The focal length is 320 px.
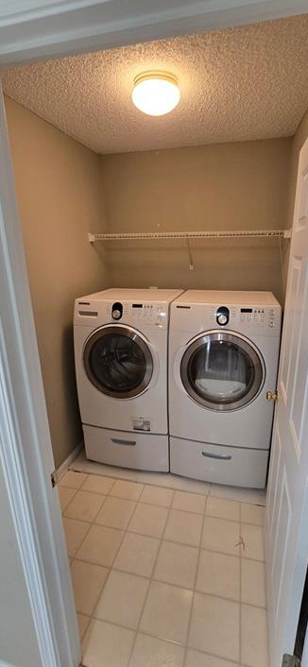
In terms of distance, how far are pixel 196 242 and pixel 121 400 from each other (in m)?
1.33

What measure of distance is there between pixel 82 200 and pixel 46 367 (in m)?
1.22

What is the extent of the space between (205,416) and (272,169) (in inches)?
69.5

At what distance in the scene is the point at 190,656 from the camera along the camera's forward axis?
3.93 ft

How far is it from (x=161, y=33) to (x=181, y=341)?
53.6 inches

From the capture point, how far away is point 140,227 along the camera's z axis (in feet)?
8.60

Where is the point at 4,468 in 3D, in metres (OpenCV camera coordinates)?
(-0.40, 0.36, 0.85)

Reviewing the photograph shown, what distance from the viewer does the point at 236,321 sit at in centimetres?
172

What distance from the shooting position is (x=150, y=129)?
2045mm

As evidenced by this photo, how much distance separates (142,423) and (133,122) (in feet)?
6.05

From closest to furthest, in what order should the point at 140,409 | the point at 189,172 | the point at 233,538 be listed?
the point at 233,538 < the point at 140,409 < the point at 189,172

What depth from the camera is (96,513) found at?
6.13 ft

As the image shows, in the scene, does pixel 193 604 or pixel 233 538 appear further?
pixel 233 538

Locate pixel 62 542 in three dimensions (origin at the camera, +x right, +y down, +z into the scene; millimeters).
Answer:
(-291, 670, 1020)

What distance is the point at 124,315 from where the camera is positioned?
1.89 m

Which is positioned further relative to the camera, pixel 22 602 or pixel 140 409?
pixel 140 409

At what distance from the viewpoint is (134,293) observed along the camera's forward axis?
86.1 inches

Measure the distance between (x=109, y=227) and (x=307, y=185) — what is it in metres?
1.92

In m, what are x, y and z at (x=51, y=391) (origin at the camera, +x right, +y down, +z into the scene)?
(-0.65, 0.37, 2.05)

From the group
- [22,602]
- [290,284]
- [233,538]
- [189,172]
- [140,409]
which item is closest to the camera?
[22,602]

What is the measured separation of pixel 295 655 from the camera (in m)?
0.93

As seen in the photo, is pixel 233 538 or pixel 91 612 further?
pixel 233 538

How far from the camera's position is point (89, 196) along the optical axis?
7.88 feet
